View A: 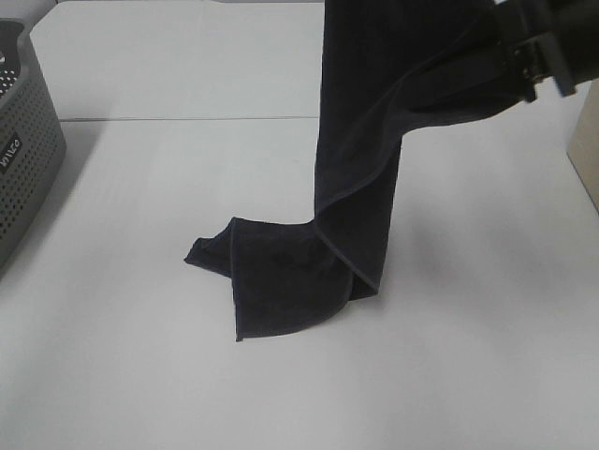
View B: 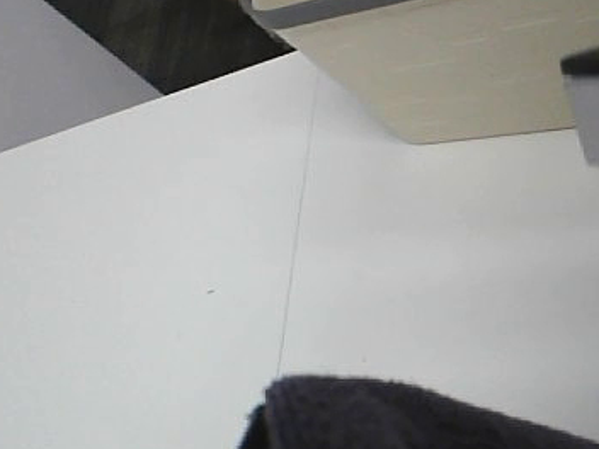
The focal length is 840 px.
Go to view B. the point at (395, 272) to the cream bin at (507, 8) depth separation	17.9 centimeters
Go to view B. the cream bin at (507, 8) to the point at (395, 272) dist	24.8 centimeters
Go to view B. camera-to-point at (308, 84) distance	83.8 centimeters
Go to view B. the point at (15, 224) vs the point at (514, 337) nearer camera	the point at (514, 337)
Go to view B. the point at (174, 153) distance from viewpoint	91.5 centimeters
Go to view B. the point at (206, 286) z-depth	79.8 centimeters
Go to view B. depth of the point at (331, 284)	71.0 centimeters
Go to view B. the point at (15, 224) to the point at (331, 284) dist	50.8 centimeters
